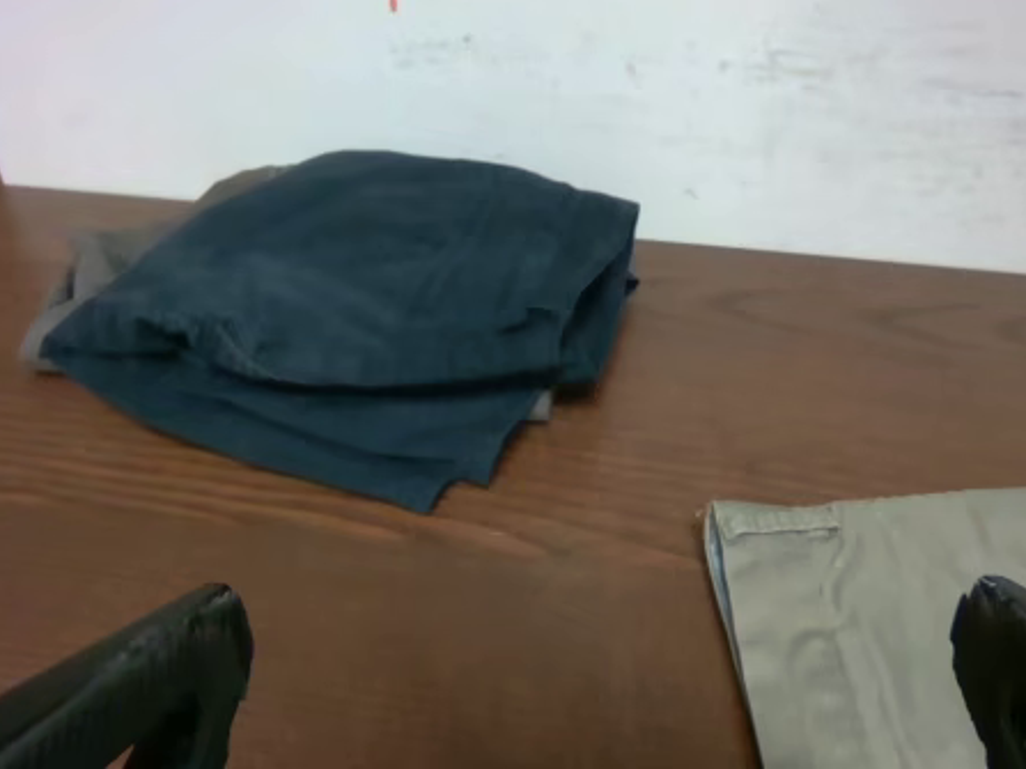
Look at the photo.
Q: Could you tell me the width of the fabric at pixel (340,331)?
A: Approx. 0.254 meters.
